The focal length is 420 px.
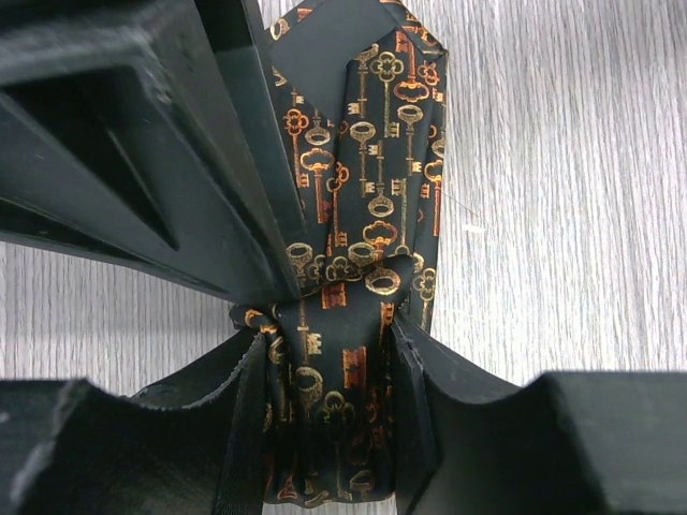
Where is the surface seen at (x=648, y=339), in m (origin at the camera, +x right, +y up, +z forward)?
(0.118, -0.031, 0.161)

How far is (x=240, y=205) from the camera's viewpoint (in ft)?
0.257

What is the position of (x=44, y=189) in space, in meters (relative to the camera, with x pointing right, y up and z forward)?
(-0.056, 0.013, 0.077)

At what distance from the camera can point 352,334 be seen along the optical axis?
128mm

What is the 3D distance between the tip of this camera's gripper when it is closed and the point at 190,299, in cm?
5.8

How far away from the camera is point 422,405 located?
0.078 meters

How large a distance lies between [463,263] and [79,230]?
0.417ft

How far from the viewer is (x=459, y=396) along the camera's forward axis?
0.210 ft

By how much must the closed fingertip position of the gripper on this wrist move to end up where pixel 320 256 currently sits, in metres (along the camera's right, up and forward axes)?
(-0.006, 0.019, 0.007)

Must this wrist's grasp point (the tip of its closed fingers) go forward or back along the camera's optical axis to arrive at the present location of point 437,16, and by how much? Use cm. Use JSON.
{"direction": "forward", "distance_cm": 2.0}

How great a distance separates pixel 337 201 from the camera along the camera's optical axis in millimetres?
155

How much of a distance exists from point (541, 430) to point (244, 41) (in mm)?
97

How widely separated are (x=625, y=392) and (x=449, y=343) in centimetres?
13.0

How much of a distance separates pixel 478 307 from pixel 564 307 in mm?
33

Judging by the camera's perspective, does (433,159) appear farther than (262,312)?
Yes

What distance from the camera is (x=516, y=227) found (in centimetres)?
16.4

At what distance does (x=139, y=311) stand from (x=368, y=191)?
100 mm

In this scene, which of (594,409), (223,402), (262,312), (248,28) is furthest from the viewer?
(262,312)

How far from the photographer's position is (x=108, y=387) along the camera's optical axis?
0.527 feet

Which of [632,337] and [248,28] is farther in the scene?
[632,337]

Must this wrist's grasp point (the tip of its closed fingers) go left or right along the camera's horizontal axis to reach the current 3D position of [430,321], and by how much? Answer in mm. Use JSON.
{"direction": "right", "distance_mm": 35}

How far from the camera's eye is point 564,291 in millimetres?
163

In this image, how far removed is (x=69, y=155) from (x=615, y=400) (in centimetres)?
7.6

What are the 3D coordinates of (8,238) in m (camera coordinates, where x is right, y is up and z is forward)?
(-0.065, 0.004, 0.081)

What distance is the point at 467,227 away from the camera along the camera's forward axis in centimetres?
16.4

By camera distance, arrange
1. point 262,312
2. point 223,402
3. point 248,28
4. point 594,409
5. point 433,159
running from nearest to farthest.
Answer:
point 594,409 < point 223,402 < point 248,28 < point 262,312 < point 433,159

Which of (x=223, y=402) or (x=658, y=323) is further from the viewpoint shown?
(x=658, y=323)
